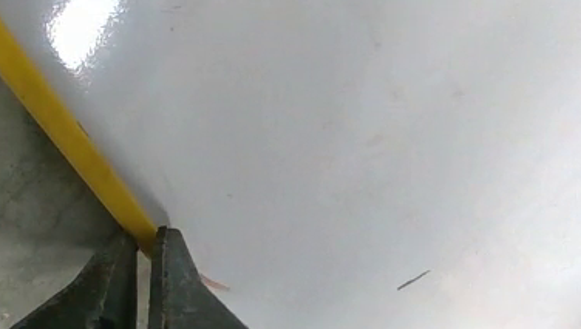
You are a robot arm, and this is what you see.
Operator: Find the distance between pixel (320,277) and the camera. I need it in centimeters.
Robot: around 18.7 cm
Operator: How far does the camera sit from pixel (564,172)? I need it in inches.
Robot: around 8.6 in
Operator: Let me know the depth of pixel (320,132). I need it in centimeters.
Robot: around 16.1 cm
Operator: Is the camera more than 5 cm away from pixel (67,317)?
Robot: yes
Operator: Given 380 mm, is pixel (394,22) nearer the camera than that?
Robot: yes
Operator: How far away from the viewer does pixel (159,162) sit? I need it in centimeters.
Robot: around 14.2 cm
